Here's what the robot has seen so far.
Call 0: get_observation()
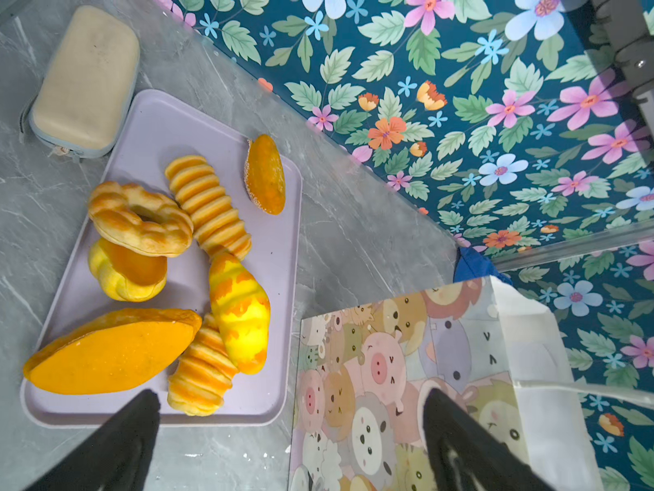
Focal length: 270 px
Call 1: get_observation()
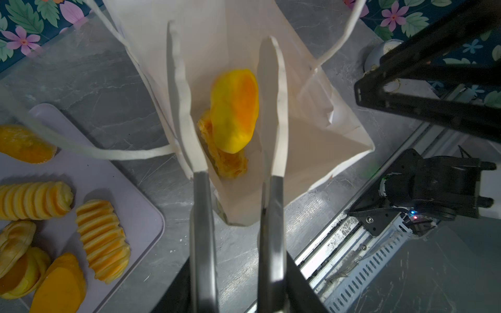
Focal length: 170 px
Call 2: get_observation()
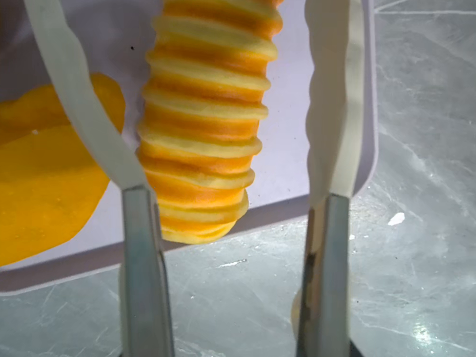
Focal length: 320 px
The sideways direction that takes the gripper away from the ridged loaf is right.
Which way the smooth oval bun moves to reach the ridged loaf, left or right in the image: right.
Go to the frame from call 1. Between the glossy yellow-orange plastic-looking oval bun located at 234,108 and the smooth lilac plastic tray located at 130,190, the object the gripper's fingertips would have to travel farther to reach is the smooth lilac plastic tray.
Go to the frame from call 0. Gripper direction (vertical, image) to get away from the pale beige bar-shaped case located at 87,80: down.
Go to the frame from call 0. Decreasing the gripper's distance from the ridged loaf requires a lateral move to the left.
